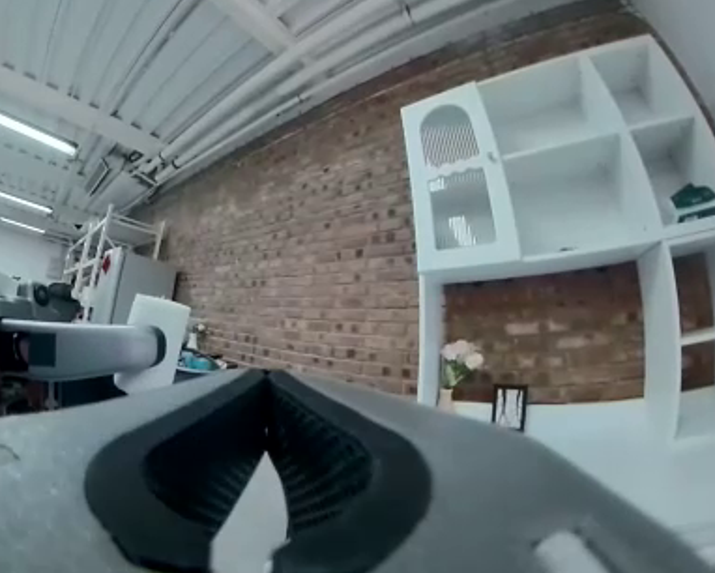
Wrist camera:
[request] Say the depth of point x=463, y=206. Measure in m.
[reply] about 0.94 m
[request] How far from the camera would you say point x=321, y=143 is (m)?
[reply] about 1.73 m
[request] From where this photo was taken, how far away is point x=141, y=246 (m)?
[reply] about 2.84 m
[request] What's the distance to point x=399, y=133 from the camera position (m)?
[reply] about 1.46 m
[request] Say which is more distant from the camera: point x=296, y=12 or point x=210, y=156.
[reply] point x=210, y=156
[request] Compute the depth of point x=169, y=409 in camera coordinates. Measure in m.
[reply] about 0.07 m
